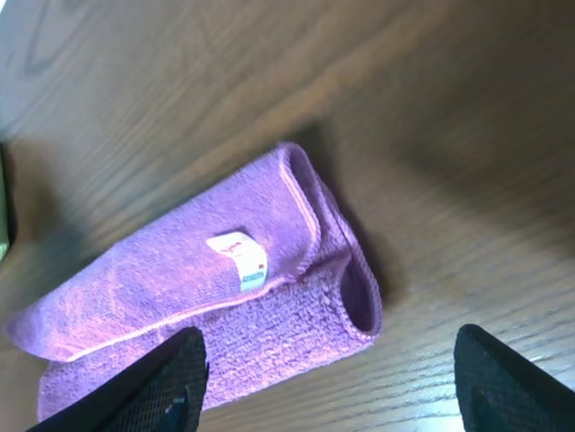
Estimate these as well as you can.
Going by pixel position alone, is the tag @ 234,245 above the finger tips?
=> yes
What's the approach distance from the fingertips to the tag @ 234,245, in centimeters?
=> 9.8
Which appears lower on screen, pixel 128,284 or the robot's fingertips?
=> the robot's fingertips
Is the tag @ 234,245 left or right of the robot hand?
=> left
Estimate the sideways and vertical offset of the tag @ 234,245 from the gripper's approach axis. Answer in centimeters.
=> 4.6 left, 2.4 down
